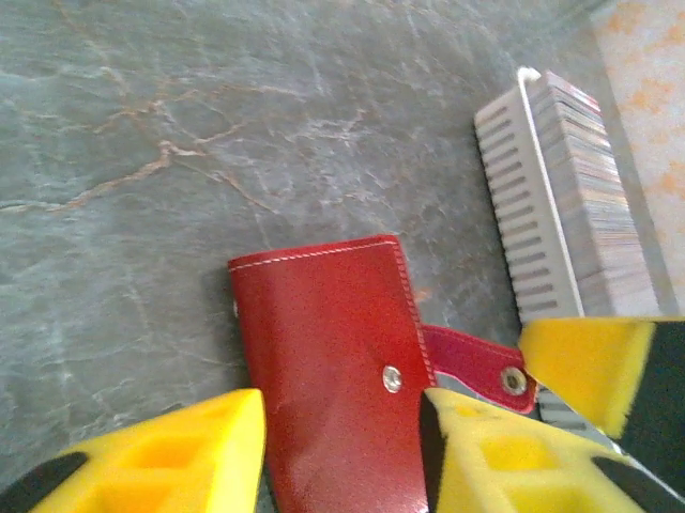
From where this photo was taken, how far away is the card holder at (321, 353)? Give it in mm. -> 136 mm
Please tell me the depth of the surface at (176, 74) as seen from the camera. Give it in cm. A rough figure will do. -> 15 cm
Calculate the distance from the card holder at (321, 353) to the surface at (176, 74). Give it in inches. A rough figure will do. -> 4 in
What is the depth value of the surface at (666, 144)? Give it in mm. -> 616 mm
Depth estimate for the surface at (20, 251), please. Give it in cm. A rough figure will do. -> 11 cm
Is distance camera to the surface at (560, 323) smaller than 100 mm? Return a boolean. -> False
